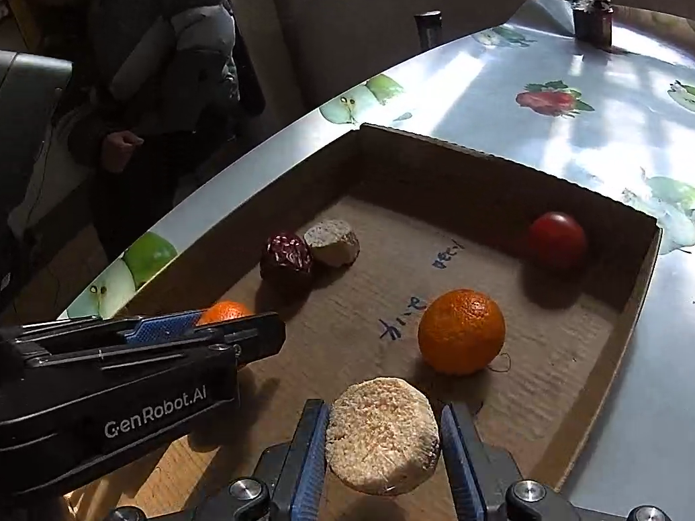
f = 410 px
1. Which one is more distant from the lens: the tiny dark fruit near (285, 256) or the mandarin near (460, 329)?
tiny dark fruit
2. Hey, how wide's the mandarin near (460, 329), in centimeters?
3.4
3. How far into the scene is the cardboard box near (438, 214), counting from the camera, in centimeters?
23.9
